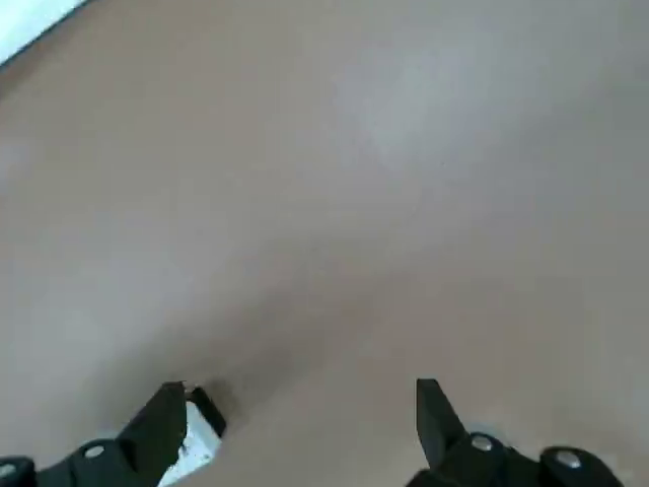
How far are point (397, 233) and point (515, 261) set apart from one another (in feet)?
0.498

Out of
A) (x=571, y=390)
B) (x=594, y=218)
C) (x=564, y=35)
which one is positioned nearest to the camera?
(x=564, y=35)

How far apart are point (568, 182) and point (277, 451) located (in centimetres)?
51.2

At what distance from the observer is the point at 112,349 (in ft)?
1.707

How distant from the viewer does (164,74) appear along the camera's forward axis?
0.466 metres

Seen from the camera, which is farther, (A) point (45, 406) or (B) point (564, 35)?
(A) point (45, 406)

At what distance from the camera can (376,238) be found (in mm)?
488

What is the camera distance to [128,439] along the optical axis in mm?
106

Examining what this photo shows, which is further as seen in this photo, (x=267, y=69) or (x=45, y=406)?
(x=45, y=406)

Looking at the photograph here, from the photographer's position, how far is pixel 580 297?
0.491 meters

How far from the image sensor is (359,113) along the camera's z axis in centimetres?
46.5

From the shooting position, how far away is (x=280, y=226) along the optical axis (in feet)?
1.607

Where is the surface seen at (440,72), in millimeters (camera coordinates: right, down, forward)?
(134, -201, 455)

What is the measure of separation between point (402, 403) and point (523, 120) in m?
0.386

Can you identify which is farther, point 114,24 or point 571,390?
point 571,390

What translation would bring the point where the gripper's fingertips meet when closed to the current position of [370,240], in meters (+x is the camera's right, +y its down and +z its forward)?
(0.064, -0.060, 0.333)

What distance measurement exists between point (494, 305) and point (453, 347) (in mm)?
74

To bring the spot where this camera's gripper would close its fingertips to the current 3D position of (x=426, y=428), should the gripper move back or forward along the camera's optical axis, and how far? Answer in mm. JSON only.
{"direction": "back", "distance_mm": 31}

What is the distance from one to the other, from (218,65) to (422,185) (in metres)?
0.282

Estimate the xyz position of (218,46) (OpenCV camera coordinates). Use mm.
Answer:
(-126, -234, 459)

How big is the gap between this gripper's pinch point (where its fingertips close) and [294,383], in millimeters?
387

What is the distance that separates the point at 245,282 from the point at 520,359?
369 millimetres

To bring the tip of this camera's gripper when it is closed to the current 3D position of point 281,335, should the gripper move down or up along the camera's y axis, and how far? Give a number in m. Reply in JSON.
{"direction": "down", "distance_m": 0.062}

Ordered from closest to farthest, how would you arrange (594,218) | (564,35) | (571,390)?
1. (564,35)
2. (594,218)
3. (571,390)

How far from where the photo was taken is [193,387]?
52.5 centimetres

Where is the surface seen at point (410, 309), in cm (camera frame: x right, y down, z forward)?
(10.7, 8.2, 50.0)

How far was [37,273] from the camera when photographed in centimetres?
50.9
